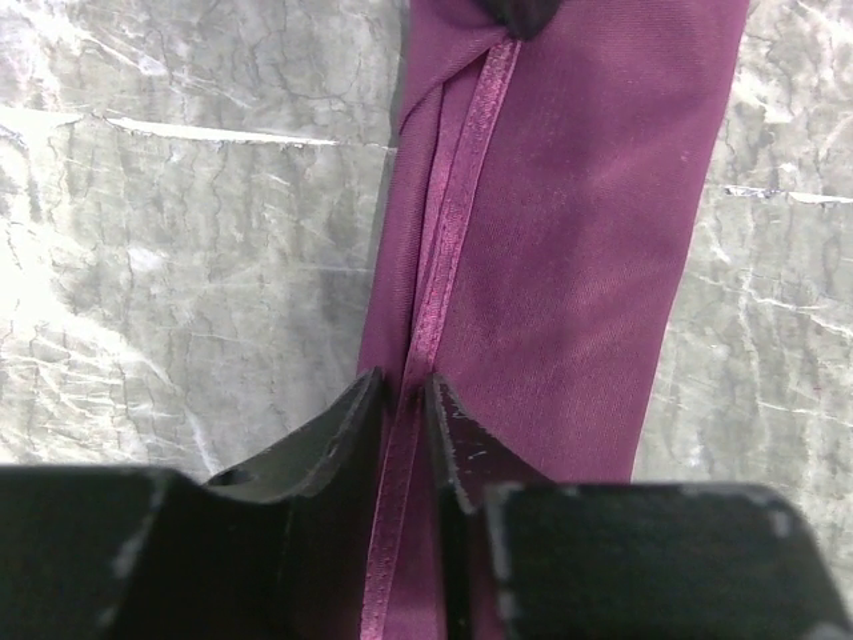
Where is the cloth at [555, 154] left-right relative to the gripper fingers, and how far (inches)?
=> 1.7 in to the right, approximately.
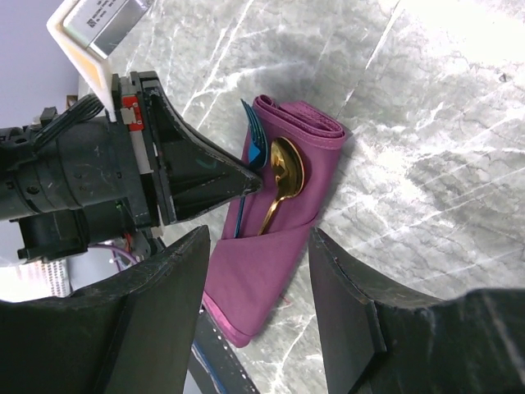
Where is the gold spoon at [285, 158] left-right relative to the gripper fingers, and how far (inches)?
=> 0.7 in to the right, approximately.
